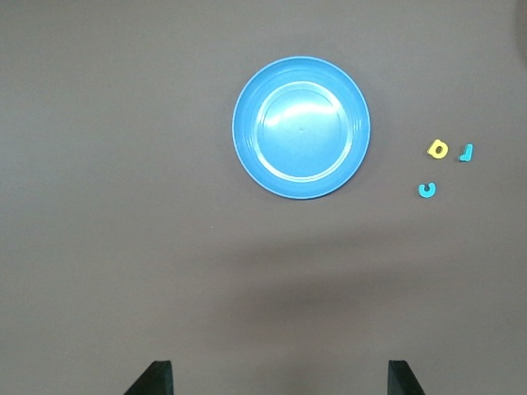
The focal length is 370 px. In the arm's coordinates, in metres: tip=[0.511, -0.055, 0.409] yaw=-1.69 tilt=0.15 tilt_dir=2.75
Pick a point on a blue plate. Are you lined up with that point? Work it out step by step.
Blue plate: pixel (300, 117)
Where the gripper would land: (308, 207)
Error right in the image: about -0.009 m
Error up in the image: about 0.135 m
Image right, in the arm's axes = (cos(yaw), sin(yaw)) = (cos(-1.69), sin(-1.69)) = (-0.119, -0.993)
Image up, in the arm's axes = (-sin(yaw), cos(yaw)) = (0.993, -0.119)
Move = error right * image right + error up * image up = -0.009 * (-0.119, -0.993) + 0.135 * (0.993, -0.119) = (0.135, -0.007) m
Target = tip + move = (0.511, -0.055) + (0.135, -0.007) = (0.646, -0.062) m
Distance to move = sqrt(0.135^2 + (-0.007)^2) = 0.135 m
Lined up (within 0.02 m)? 0.135 >= 0.02, so no
